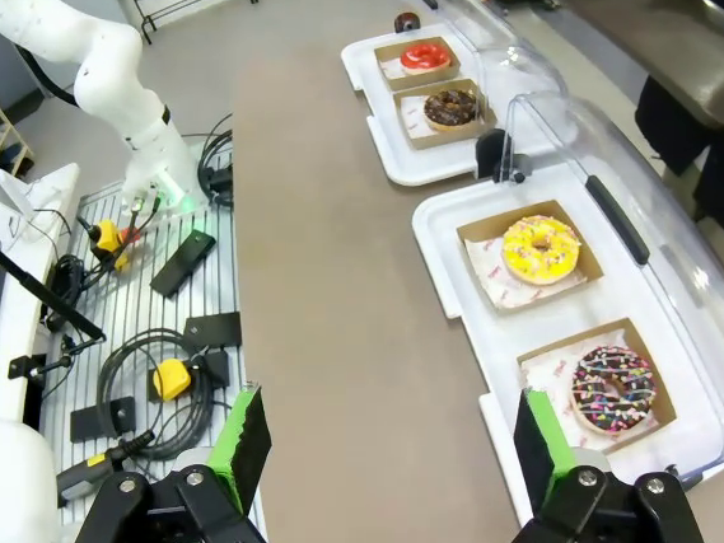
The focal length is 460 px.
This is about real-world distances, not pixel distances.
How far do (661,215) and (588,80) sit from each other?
2.195 m

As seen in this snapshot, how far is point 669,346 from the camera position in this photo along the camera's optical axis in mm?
451

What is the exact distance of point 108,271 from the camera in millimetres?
857

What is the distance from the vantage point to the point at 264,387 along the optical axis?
0.532 m

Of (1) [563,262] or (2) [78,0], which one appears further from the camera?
(2) [78,0]

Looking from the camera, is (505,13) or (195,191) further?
(505,13)

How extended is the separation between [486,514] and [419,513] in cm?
6.8

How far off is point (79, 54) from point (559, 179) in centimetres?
83.3

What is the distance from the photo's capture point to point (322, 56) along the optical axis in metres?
0.936

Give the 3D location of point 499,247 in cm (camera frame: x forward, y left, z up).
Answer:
(56.6, -17.4, 3.1)

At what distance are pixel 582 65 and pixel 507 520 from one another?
2.532 metres

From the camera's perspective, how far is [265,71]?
0.949 meters

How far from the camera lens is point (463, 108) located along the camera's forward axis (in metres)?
0.697

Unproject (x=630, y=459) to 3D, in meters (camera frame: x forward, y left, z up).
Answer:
(0.388, -0.273, -0.192)

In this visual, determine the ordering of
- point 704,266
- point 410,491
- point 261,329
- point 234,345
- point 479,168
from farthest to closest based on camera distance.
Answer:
point 234,345
point 479,168
point 261,329
point 410,491
point 704,266

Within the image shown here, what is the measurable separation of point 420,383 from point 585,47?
8.678ft

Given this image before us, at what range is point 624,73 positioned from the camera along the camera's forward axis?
2.117 metres

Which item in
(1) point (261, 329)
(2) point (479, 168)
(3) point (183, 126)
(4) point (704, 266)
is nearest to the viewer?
(4) point (704, 266)

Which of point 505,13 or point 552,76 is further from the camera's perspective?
point 505,13

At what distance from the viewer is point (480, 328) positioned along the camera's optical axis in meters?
0.512

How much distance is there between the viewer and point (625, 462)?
0.387 m

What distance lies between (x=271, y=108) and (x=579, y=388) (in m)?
0.736

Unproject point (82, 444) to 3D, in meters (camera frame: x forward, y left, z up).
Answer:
(0.670, 0.495, -0.304)
